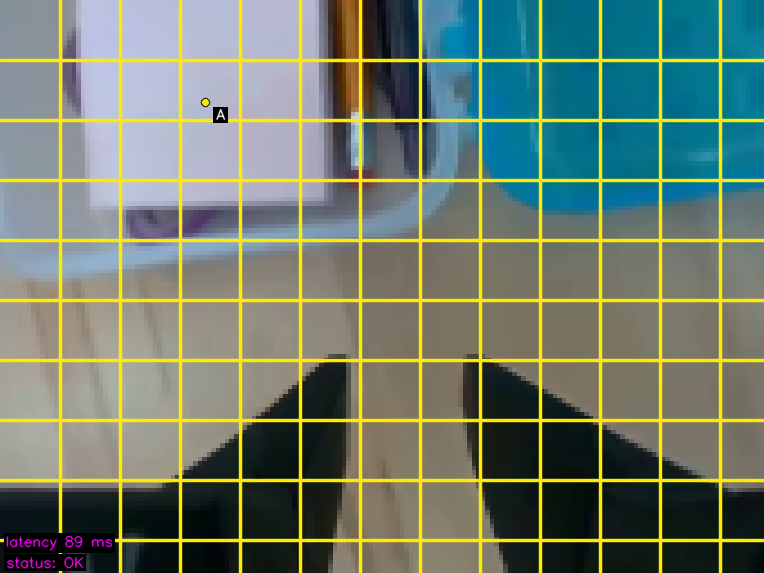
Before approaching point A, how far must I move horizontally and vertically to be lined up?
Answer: Left: 0.052 m, up: 0.053 m
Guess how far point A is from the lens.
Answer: Around 0.138 m
